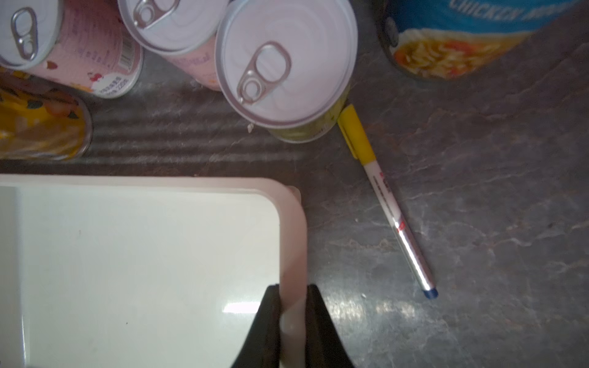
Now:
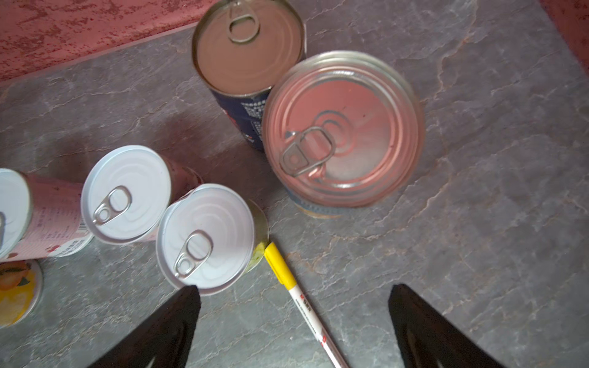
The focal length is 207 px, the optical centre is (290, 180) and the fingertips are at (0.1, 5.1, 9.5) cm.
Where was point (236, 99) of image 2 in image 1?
out of view
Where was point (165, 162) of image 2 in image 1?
out of view
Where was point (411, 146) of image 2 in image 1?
out of view
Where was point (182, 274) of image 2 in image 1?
[248, 99]
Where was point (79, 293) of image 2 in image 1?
[128, 140]
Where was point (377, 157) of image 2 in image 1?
out of view
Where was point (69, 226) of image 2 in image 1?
[109, 51]
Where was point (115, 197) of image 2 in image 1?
out of view
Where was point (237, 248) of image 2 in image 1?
[329, 69]
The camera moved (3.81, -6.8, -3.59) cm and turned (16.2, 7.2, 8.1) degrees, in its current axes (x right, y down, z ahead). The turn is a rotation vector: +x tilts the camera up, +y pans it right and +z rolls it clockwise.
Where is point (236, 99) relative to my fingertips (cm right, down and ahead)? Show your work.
In image 1: out of view, so can't triangulate
Depth ≈ 13.0 cm
Right of the camera ≈ -3.4 cm
Down from the camera ≈ -4.8 cm
From the fingertips = (right, down, depth) − fingertips = (-3.4, -4.8, 13.0) − (0.1, 5.1, 9.5) = (-3.5, -9.9, 3.5) cm
Between the fingers? no
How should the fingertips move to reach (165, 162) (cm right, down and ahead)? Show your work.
In image 1: out of view, so can't triangulate
Depth ≈ 17.2 cm
Right of the camera = (x − centre x) × depth / focal length = (165 − 290) × 17.2 / 207 = -10.4 cm
Down from the camera = (y − centre y) × depth / focal length = (162 − 180) × 17.2 / 207 = -1.5 cm
From the fingertips = (right, down, depth) − fingertips = (-10.4, -1.5, 17.2) − (0.1, 5.1, 9.5) = (-10.5, -6.6, 7.7) cm
Between the fingers? no
